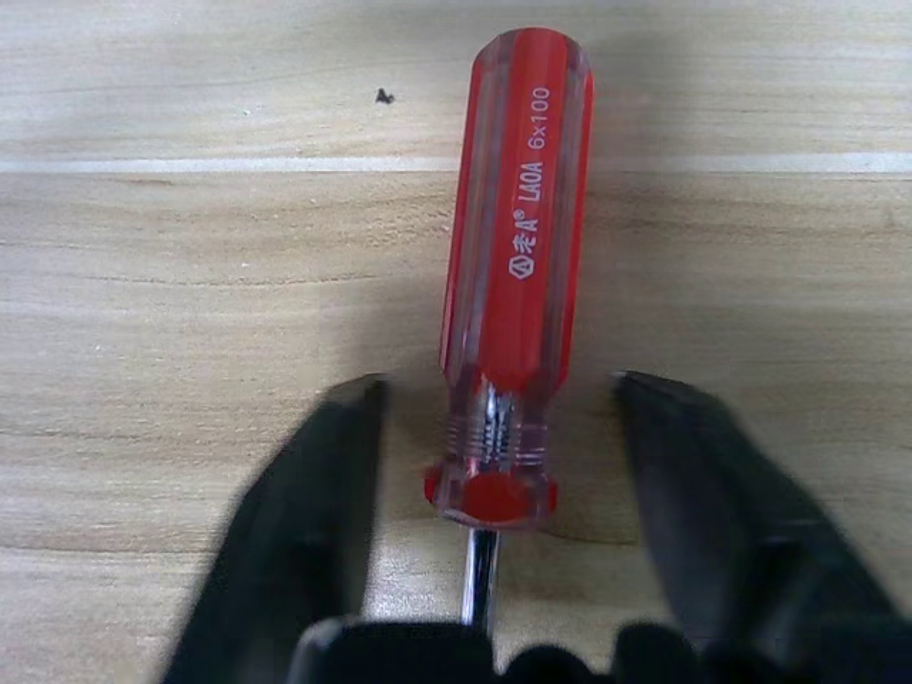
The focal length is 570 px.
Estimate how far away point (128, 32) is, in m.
0.131
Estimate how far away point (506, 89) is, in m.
0.101
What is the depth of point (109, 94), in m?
0.129
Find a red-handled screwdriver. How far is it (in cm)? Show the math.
Location: (512, 301)
Edges: (444, 322), (570, 334)
Apparent span = sqrt((570 - 444)**2 + (334 - 322)**2) = 127 px
True span ~ 2.2 cm
Distance = focal length * true span / apparent span = 570 * 2.2 / 127 = 9.9 cm
